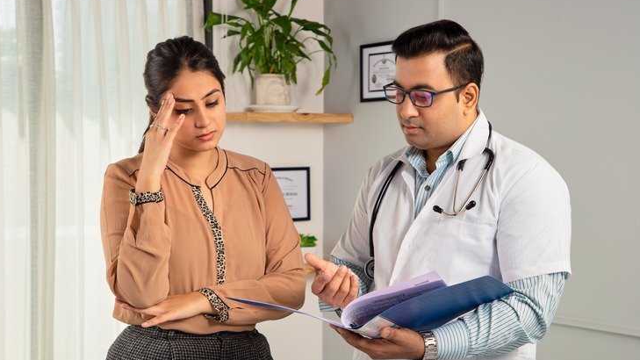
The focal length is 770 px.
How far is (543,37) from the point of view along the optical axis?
3085 millimetres

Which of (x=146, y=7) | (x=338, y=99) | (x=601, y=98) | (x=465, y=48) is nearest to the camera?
(x=465, y=48)

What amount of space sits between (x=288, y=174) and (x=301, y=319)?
76 cm

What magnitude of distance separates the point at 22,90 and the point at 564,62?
2145 millimetres

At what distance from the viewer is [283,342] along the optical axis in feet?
12.8

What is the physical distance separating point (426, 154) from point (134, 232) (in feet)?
2.51

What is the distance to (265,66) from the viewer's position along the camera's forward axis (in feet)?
12.0

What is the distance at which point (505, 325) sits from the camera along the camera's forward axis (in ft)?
5.45

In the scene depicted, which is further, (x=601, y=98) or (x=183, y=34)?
(x=183, y=34)

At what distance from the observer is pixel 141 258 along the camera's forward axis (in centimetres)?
178

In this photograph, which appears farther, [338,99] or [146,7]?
[338,99]

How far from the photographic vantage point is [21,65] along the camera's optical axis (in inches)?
119

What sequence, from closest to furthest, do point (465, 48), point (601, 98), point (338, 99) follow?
1. point (465, 48)
2. point (601, 98)
3. point (338, 99)

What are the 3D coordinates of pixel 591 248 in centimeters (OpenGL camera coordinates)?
(104, -26, -294)

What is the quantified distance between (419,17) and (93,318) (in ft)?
6.54

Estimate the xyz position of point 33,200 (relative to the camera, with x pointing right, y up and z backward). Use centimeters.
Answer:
(-116, -8, -310)

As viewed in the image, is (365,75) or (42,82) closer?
(42,82)

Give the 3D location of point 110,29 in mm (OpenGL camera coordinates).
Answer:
(-905, 650, -3298)

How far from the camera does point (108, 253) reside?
1.88m

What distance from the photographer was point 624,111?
283 cm

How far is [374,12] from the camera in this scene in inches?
149

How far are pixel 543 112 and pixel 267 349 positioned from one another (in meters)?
1.63

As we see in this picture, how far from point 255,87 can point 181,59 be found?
1.80 metres
